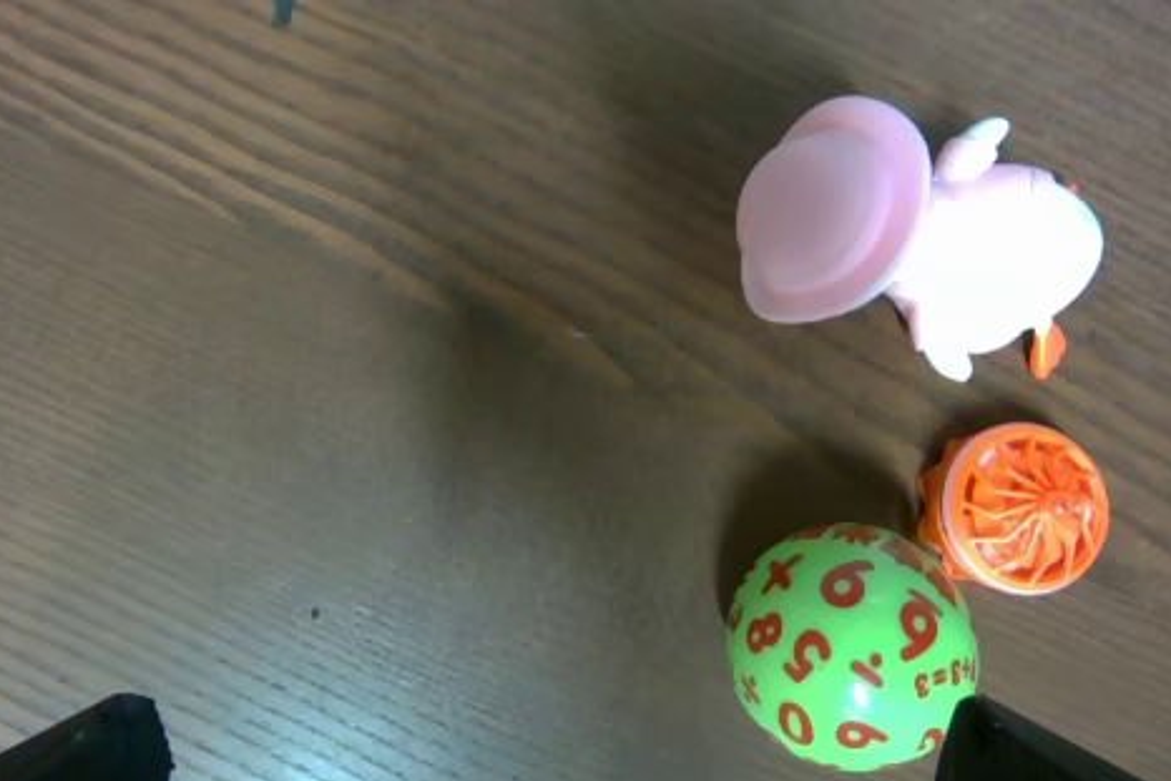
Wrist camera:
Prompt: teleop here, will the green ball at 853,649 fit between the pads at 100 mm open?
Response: yep

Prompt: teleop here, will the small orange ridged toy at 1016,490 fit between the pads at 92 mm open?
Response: yep

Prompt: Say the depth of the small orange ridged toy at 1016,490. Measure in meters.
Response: 0.244 m

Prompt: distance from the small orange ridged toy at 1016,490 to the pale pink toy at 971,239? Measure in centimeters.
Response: 7.6 cm

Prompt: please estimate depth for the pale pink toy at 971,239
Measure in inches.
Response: 9.3 in

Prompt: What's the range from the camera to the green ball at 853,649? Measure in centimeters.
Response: 19.8 cm

